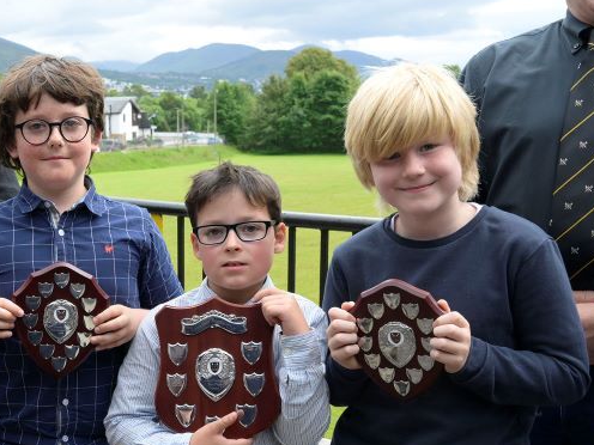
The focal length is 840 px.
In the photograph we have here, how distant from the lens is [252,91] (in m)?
52.6

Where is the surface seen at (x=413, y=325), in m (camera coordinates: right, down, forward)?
(0.26, 0.23, 1.91)

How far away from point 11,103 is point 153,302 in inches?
27.5

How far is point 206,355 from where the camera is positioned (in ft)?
6.84

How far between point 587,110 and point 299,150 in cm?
3607

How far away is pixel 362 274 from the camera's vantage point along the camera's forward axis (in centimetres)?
213

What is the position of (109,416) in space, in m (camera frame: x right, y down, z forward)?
(-0.50, 0.52, 2.18)

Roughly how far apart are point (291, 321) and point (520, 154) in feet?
3.09

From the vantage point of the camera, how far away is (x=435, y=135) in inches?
79.2

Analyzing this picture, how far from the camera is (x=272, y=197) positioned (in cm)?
214

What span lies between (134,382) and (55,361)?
0.73ft

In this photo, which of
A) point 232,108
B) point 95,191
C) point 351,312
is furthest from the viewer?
point 232,108

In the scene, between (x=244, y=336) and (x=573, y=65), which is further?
(x=573, y=65)

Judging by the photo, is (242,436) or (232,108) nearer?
(242,436)

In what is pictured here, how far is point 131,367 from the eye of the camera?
7.18 ft

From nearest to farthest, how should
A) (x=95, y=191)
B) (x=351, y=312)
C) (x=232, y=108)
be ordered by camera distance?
1. (x=351, y=312)
2. (x=95, y=191)
3. (x=232, y=108)

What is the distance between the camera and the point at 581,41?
259 cm

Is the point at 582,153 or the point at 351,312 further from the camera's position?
the point at 582,153

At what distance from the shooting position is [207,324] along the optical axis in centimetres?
208

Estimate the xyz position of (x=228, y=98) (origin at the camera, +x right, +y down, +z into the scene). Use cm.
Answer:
(-460, -812, 5503)

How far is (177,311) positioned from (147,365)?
0.20 meters

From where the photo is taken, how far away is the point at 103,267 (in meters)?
2.35

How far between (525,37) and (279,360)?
4.44 ft
